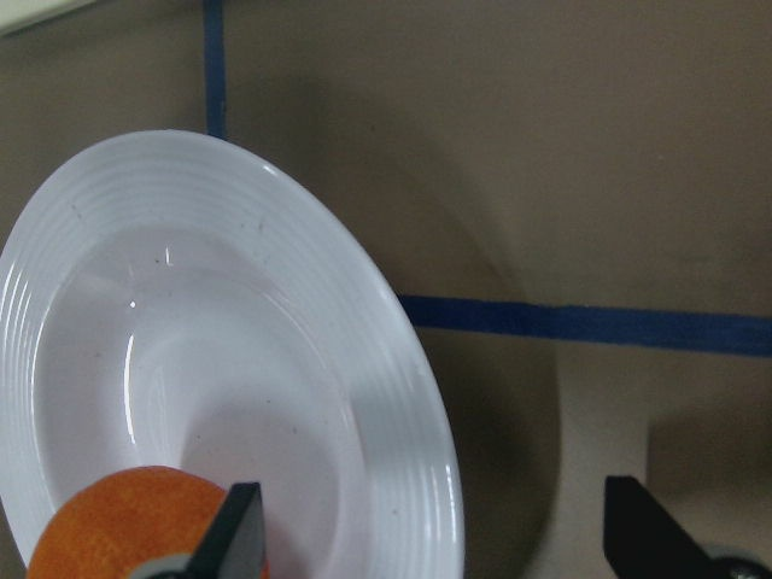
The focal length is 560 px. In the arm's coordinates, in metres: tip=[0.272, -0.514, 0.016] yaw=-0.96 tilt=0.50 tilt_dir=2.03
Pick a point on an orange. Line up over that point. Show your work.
Orange: pixel (142, 513)
Going straight down, the gripper lands at: (429, 491)
Gap right in the picture ≈ -0.086 m
Gap up in the picture ≈ -0.012 m
Picture right, in the arm's axes = (cos(yaw), sin(yaw)) = (cos(-0.96), sin(-0.96)) = (0.574, -0.819)
Picture up, in the arm's axes = (-sin(yaw), cos(yaw)) = (0.819, 0.574)
Move = gap right × picture right + gap up × picture up = -0.086 × (0.574, -0.819) + (-0.012) × (0.819, 0.574) = (-0.059, 0.064) m
Goal = tip + move = (0.272, -0.514) + (-0.059, 0.064) = (0.213, -0.450) m
Distance to move = √((-0.059)² + 0.064²) = 0.087 m
Lined up before the move (within 0.02 m)? 0.087 ≥ 0.02, so no
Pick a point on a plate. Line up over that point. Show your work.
Plate: pixel (199, 325)
Going straight down, the gripper lands at: (429, 491)
Gap right in the picture ≈ -0.097 m
Gap up in the picture ≈ 0.044 m
Picture right, in the arm's axes = (cos(yaw), sin(yaw)) = (cos(-0.96), sin(-0.96)) = (0.574, -0.819)
Picture up, in the arm's axes = (-sin(yaw), cos(yaw)) = (0.819, 0.574)
Move = gap right × picture right + gap up × picture up = -0.097 × (0.574, -0.819) + 0.044 × (0.819, 0.574) = (-0.020, 0.105) m
Goal = tip + move = (0.272, -0.514) + (-0.020, 0.105) = (0.252, -0.409) m
Distance to move = √((-0.020)² + 0.105²) = 0.107 m
Lined up before the move (within 0.02 m)? 0.107 ≥ 0.02, so no
